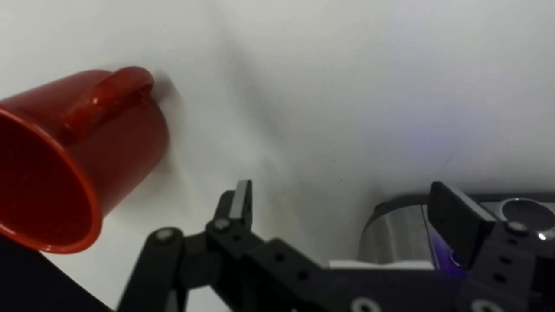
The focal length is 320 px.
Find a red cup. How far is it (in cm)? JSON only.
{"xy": [83, 128], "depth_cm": 15.3}
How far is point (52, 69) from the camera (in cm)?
22.0
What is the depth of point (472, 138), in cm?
17.5
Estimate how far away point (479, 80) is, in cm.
16.0
